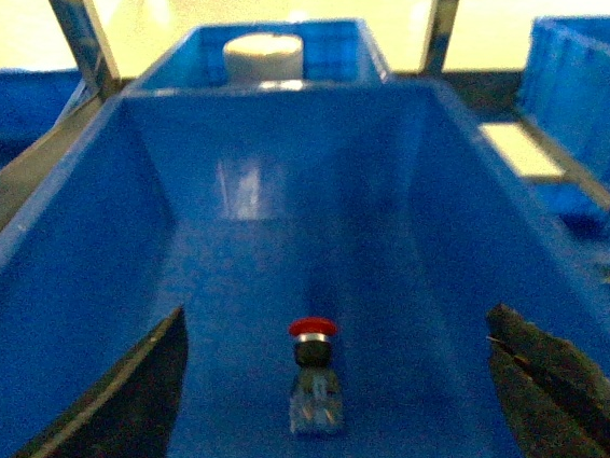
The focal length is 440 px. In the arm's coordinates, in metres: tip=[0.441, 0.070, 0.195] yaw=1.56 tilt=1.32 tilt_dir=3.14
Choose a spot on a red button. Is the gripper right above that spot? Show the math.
Red button: pixel (315, 377)
Where the gripper would land: below the image
Offset right in the image ≈ -0.006 m
Offset up in the image ≈ 0.113 m
Image right, in the arm's axes = (cos(yaw), sin(yaw)) = (cos(1.56), sin(1.56)) = (0.011, 1.000)
Image up, in the arm's axes = (-sin(yaw), cos(yaw)) = (-1.000, 0.011)
Move = offset right * image right + offset up * image up = -0.006 * (0.011, 1.000) + 0.113 * (-1.000, 0.011) = (-0.113, -0.005) m
New position = tip + move = (0.441, 0.070) + (-0.113, -0.005) = (0.328, 0.065) m
Length of the move = sqrt((-0.113)^2 + (-0.005)^2) = 0.113 m
Lined up (within 0.02 m)? 0.113 >= 0.02, so no
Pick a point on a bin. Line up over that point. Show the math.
Bin: pixel (244, 183)
Where the gripper would land: below the image
Offset right in the image ≈ -0.080 m
Offset up in the image ≈ 0.366 m
Image right, in the arm's axes = (cos(yaw), sin(yaw)) = (cos(1.56), sin(1.56)) = (0.011, 1.000)
Image up, in the arm's axes = (-sin(yaw), cos(yaw)) = (-1.000, 0.011)
Move = offset right * image right + offset up * image up = -0.080 * (0.011, 1.000) + 0.366 * (-1.000, 0.011) = (-0.367, -0.076) m
New position = tip + move = (0.441, 0.070) + (-0.367, -0.076) = (0.074, -0.006) m
Length of the move = sqrt((-0.367)^2 + (-0.076)^2) = 0.375 m
Already lined up (within 0.02 m)? 0.375 >= 0.02, so no
